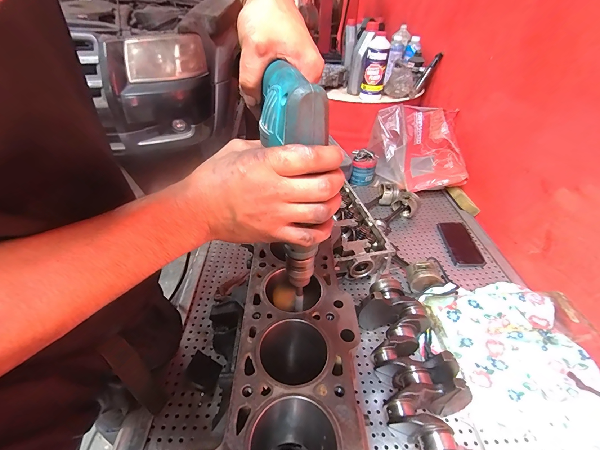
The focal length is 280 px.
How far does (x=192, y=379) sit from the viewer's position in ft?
1.611

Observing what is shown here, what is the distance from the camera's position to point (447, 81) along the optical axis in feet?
3.457

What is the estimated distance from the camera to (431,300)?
0.625m

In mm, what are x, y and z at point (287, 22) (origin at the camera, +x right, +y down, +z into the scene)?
(-11, -173, 242)

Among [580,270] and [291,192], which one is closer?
[291,192]

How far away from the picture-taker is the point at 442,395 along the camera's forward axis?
42.0 centimetres

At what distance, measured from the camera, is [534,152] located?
2.290 ft

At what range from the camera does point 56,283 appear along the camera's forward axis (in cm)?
17.2

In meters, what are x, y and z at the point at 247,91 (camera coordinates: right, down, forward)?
(-0.050, -0.126, 0.267)

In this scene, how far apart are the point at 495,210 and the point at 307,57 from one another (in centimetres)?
82.9

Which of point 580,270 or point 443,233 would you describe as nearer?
point 580,270

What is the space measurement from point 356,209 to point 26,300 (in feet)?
2.260

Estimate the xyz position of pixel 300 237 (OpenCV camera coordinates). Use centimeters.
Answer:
(0.0, 1.1, 24.4)

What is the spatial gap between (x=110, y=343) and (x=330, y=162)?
284 millimetres

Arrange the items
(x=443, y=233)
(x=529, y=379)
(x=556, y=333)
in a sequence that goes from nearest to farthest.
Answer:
(x=529, y=379) → (x=556, y=333) → (x=443, y=233)

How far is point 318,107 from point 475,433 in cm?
55.0

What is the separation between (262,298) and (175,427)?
29.2 cm

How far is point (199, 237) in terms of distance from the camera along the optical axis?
9.42 inches

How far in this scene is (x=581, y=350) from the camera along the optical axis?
52.6 cm

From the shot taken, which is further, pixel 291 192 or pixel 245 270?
pixel 245 270

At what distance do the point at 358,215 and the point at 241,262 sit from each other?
0.333m

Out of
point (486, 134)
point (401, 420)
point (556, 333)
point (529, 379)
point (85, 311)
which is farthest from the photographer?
point (486, 134)

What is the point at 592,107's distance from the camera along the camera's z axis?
572 millimetres
